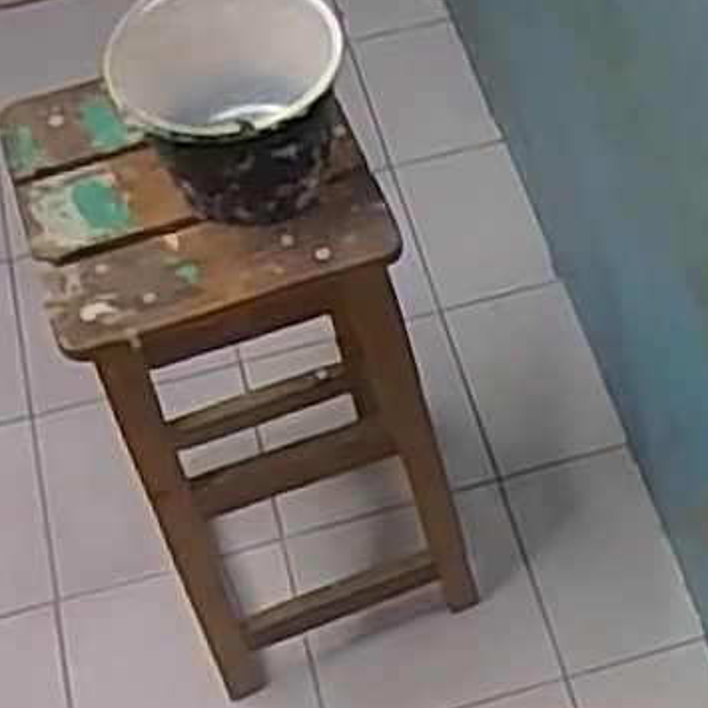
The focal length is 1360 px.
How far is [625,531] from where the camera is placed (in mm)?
1769

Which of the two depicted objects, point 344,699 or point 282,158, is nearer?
point 282,158

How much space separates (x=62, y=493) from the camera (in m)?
1.88

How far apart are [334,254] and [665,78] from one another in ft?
1.56

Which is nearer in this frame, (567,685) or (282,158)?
(282,158)

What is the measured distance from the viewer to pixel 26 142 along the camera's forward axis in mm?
1270

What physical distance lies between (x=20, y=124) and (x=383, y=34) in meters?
1.24

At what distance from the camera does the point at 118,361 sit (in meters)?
1.16

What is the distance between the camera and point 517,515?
1.80 m

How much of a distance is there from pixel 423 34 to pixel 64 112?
1236 mm

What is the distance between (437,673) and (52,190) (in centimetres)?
80.8

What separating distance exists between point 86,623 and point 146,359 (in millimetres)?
722

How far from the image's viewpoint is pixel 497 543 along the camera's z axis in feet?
5.80

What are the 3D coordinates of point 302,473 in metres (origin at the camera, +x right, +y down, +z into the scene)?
(-0.050, 0.120, 1.366)

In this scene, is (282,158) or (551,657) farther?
(551,657)

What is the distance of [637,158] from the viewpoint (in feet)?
5.38

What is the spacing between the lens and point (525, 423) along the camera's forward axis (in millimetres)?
2055

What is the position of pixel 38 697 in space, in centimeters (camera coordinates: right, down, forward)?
(-39.5, 43.5, 175.1)

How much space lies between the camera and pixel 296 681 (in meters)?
1.71

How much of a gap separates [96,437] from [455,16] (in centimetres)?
101.2

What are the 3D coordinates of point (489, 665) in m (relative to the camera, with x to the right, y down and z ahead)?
(0.172, 0.397, 1.701)
